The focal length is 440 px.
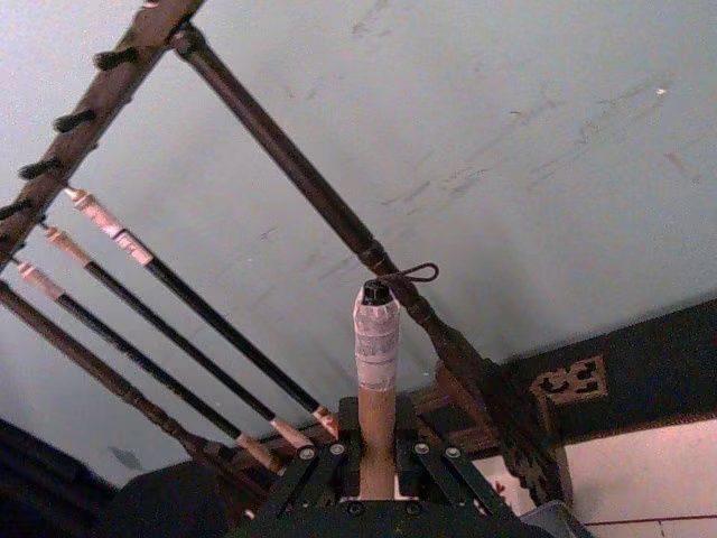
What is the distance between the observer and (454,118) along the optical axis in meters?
0.279

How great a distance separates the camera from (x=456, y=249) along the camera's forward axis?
13.38 inches

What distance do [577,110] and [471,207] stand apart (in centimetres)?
9.0

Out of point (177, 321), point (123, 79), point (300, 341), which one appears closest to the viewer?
point (123, 79)

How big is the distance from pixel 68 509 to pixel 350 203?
0.877 m

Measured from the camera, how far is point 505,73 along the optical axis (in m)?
0.255

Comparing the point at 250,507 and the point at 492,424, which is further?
the point at 250,507

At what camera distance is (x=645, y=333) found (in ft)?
1.054

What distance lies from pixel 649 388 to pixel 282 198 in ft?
0.958

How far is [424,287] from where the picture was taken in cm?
37.1

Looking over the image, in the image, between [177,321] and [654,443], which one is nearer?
[654,443]

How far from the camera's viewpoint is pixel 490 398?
0.247 meters

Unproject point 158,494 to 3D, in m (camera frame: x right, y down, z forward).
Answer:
(-0.312, 0.356, 0.691)

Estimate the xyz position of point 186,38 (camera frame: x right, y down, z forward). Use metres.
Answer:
(-0.068, -0.092, 0.175)

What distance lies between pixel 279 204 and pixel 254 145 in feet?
0.167

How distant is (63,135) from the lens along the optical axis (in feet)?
0.697

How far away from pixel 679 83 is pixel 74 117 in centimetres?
30.9

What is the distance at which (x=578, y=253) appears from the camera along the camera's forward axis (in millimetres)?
316

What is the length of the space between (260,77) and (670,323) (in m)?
0.334

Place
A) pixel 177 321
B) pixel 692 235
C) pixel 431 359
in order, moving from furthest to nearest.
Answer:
pixel 177 321 → pixel 431 359 → pixel 692 235

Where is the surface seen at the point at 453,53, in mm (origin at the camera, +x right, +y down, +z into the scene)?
(57, -126, 255)

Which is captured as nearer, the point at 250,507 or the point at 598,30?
the point at 598,30

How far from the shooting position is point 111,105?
7.90 inches
